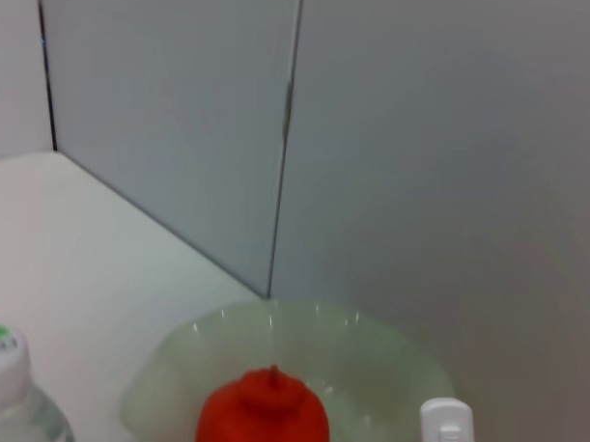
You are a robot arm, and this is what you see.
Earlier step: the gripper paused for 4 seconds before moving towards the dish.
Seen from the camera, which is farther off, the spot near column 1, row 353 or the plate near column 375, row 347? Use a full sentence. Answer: As for the spot near column 1, row 353 and the plate near column 375, row 347, the farther away is the plate.
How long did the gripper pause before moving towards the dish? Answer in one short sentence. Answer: It paused for 4 seconds.
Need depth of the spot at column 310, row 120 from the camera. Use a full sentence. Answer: From the lens, the spot at column 310, row 120 is about 43.8 cm away.
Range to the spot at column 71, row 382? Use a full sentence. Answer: Measured from the camera, the spot at column 71, row 382 is 43.9 cm away.
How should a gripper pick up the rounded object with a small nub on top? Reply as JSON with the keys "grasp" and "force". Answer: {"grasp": "close the fingers around opposite sides of its body, not the nub", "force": "gentle"}
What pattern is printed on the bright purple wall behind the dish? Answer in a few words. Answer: The wall is plain grey.
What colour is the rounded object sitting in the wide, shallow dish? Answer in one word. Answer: Red
